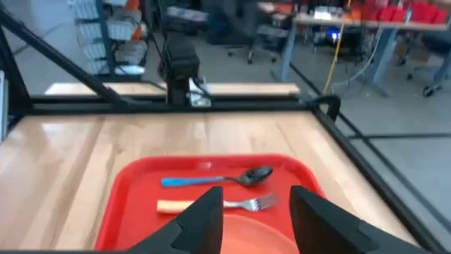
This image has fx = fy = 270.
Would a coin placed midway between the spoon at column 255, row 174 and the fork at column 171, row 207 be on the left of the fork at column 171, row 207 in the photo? no
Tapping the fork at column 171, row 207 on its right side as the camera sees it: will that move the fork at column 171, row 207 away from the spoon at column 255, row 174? yes
